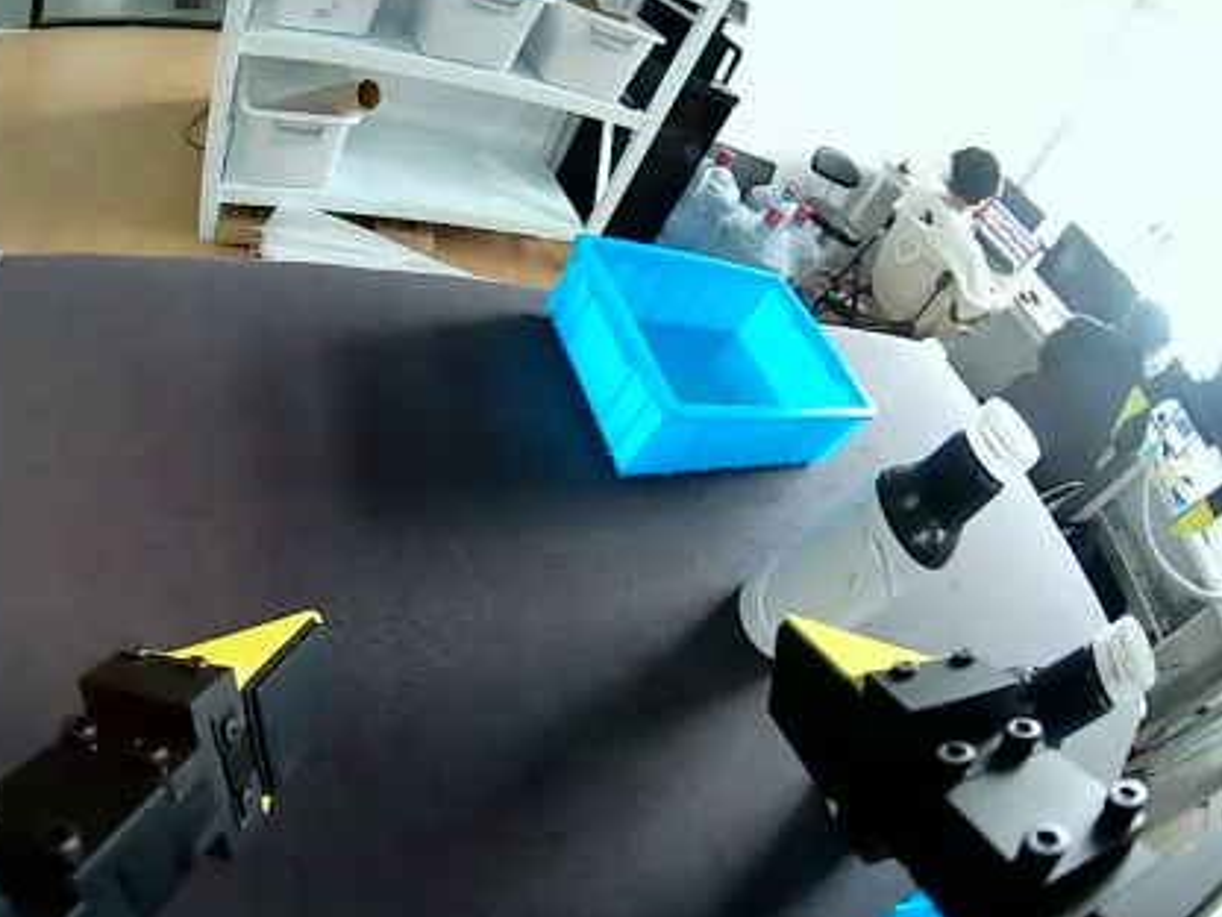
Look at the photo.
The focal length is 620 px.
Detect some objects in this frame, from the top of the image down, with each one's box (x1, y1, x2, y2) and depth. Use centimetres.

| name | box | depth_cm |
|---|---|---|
| white plastic bin | [523, 0, 664, 100] | 133.0 |
| cardboard tube | [264, 79, 382, 115] | 128.7 |
| white plastic bin | [229, 88, 361, 188] | 131.1 |
| white metal shelf | [223, 118, 585, 241] | 161.1 |
| office chair | [808, 147, 872, 323] | 219.8 |
| clear bottle | [658, 150, 740, 253] | 192.2 |
| blue plastic bin | [549, 235, 875, 476] | 51.4 |
| clear bottle | [737, 400, 1040, 658] | 27.2 |

